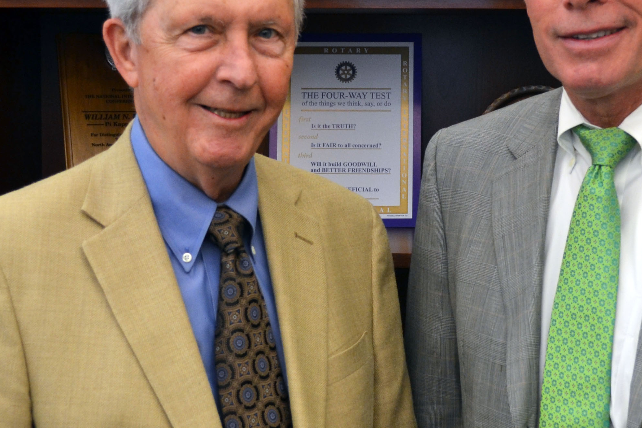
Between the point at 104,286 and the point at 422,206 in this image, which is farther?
the point at 422,206

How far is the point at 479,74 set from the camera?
196 centimetres

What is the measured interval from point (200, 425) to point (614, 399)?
502 mm

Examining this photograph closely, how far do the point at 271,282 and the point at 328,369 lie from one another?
137 mm

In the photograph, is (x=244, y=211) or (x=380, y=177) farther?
(x=380, y=177)

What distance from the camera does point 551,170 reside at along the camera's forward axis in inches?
53.4

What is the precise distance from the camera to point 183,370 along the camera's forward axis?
1.23 m

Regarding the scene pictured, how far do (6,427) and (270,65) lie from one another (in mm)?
523

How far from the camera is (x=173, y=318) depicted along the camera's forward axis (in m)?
1.25

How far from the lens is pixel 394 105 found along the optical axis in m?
1.90

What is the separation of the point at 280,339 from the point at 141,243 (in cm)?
22

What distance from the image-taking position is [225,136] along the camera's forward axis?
126cm

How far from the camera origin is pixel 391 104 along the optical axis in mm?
1901

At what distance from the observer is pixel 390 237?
184 cm

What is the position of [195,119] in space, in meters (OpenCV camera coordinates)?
(-0.15, -0.12, 1.26)

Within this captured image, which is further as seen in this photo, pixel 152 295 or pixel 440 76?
pixel 440 76

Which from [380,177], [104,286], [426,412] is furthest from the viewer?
[380,177]

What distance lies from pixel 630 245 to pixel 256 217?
0.49 m

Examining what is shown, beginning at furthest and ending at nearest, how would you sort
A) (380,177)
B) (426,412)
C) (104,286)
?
(380,177) > (426,412) > (104,286)

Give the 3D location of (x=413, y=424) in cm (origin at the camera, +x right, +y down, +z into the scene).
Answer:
(13, 30, 146)

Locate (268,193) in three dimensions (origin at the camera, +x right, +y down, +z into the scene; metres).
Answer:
(-0.07, -0.03, 1.40)

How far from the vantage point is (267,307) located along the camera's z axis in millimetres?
1342

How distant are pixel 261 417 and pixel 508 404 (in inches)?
12.4
